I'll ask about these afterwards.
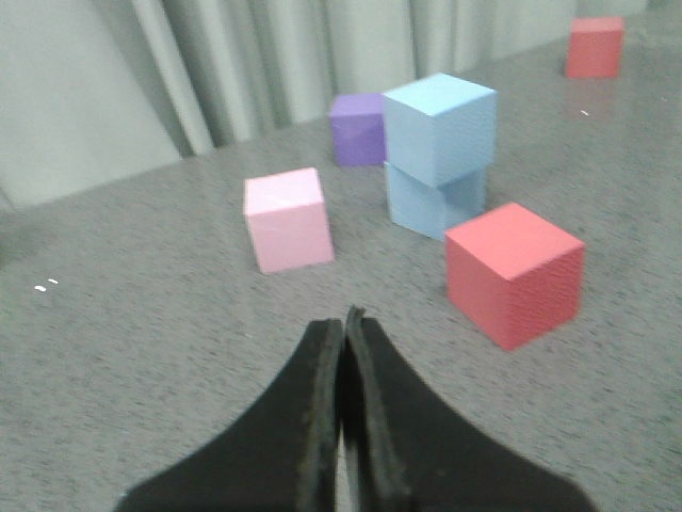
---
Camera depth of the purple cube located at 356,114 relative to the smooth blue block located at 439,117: farther.
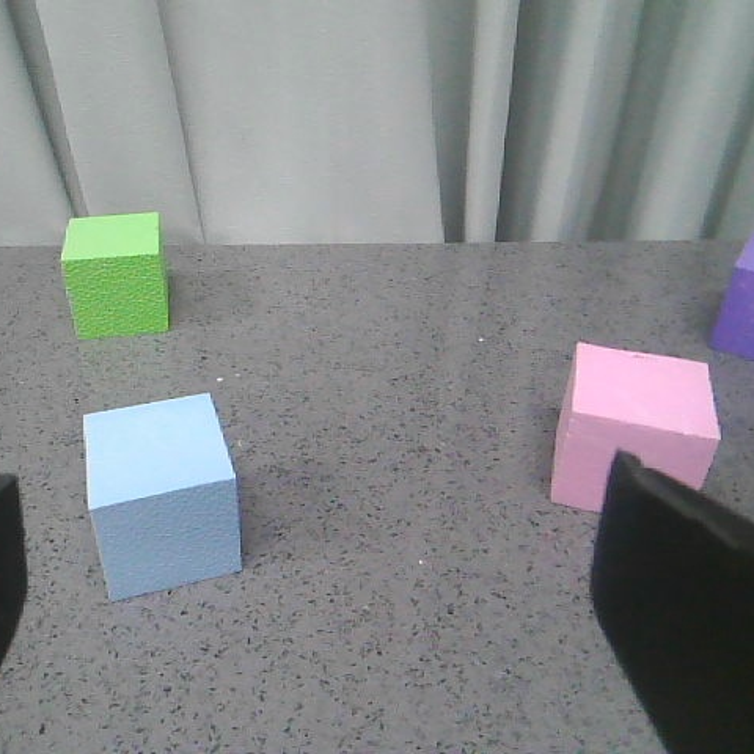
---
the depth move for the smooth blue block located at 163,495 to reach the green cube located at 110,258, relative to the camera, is farther
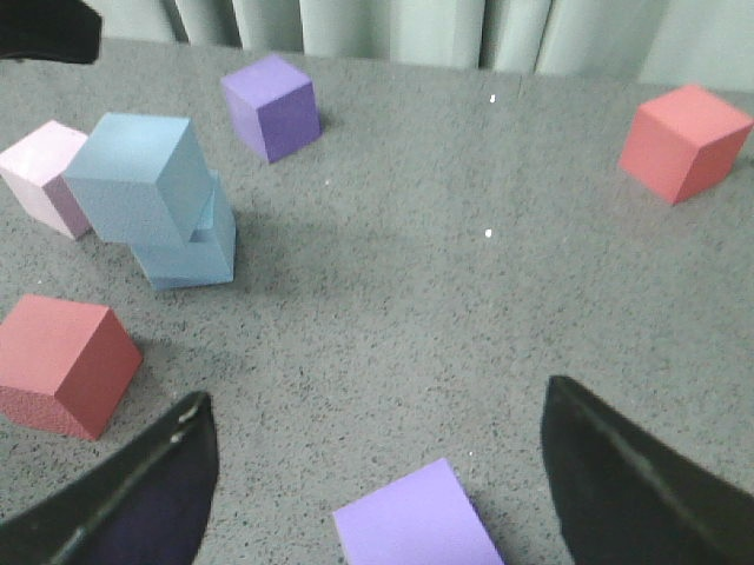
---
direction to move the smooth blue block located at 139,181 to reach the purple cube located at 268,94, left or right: right
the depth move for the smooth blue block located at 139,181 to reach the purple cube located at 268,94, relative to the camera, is farther
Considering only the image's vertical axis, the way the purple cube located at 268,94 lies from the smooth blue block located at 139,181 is up.
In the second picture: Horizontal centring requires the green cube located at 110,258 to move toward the right.
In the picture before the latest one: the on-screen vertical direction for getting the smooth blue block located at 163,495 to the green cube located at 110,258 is up
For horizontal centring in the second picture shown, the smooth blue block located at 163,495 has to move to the right.
